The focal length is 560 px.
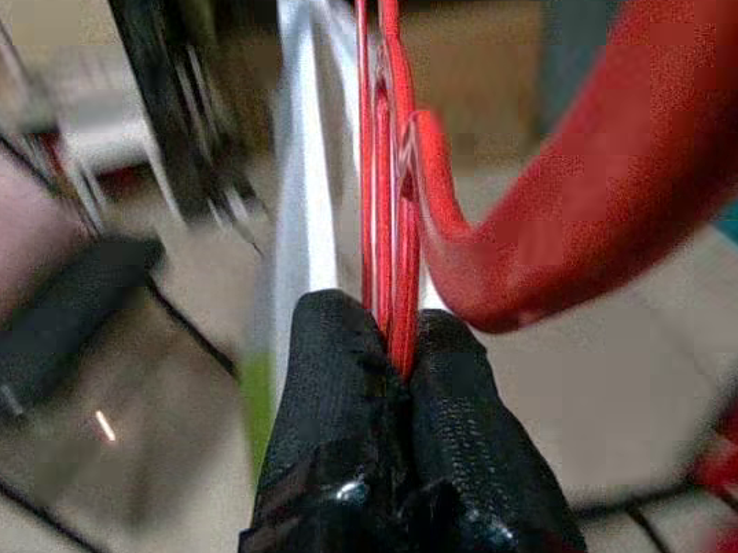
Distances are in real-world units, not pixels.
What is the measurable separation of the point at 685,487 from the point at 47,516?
39.48 inches

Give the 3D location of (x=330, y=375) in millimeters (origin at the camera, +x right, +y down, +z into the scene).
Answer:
(-5, 12, 68)

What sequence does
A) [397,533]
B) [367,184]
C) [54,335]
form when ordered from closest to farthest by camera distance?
[397,533], [367,184], [54,335]

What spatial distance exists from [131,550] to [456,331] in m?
1.02

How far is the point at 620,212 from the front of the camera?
0.07 meters

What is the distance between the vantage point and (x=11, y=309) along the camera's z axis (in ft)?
2.71

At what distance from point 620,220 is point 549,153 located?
1.3 cm

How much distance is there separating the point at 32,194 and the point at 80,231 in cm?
10.2

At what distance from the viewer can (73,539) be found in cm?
86.1

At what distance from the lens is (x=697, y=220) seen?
67mm

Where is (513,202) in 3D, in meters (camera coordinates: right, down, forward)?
(0.018, -0.009, 0.071)

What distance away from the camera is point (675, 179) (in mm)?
65

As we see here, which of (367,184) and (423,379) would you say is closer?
(423,379)

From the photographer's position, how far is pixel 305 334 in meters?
0.08

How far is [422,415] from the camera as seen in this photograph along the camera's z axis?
6.9 cm

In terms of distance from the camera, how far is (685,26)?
0.06 m

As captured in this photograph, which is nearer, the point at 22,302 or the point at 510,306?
the point at 510,306

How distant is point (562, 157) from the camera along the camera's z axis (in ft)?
0.23

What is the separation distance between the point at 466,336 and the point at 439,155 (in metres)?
0.03

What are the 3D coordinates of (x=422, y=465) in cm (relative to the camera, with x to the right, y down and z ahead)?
(0.6, 2.2, 6.4)

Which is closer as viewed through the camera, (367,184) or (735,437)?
(367,184)

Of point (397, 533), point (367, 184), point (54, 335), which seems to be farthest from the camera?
point (54, 335)
